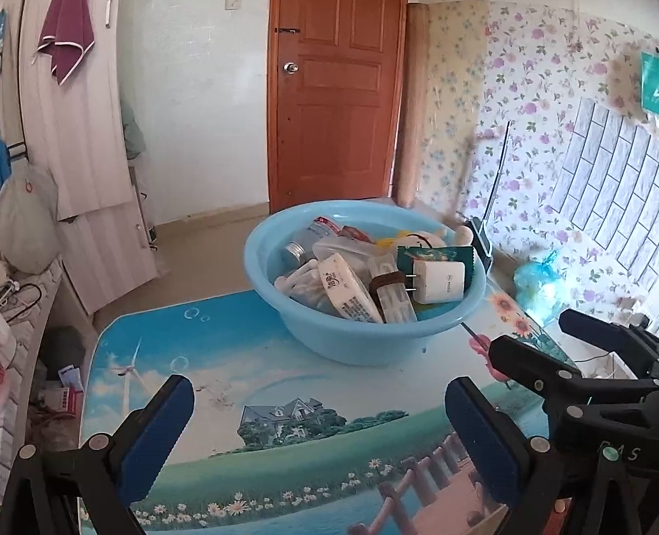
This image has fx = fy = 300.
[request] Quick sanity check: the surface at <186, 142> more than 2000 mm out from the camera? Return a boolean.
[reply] False
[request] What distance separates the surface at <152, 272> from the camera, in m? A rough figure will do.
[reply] About 1.05 m.
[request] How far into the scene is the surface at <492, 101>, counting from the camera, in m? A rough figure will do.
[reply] About 1.25 m.
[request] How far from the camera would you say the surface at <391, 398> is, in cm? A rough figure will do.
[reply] About 27 cm.
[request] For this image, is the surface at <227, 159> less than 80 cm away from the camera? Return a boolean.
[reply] False
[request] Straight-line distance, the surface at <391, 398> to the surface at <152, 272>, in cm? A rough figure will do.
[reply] About 111 cm.
